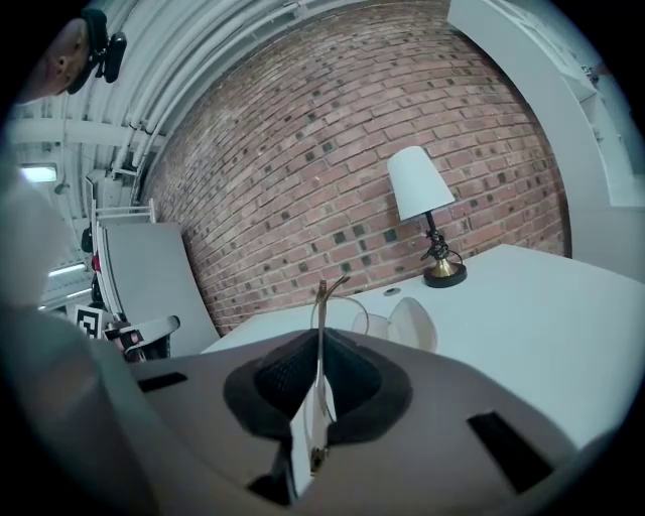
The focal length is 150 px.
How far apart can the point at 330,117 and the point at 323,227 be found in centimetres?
46.0

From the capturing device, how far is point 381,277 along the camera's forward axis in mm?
548

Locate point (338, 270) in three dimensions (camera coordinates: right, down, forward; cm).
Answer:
(6.2, 6.0, 59.6)

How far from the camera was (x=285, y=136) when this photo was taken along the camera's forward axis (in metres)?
0.557

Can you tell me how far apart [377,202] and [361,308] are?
369 mm

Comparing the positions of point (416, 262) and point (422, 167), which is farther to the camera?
point (416, 262)

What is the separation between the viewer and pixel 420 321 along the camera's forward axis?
0.221 m

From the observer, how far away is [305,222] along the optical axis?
60.1cm

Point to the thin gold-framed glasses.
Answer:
[320,301]

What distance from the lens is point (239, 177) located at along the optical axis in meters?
0.664

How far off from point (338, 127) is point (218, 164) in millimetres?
688

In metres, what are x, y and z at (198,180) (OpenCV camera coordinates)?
(-0.808, -0.486, 0.767)

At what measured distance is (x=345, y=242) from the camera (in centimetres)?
56.8

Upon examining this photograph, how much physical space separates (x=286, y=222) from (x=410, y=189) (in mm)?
475

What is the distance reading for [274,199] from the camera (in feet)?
2.051

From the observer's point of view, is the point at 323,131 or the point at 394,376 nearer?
the point at 394,376

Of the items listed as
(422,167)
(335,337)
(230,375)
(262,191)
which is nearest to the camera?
(230,375)

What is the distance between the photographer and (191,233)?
2.819ft
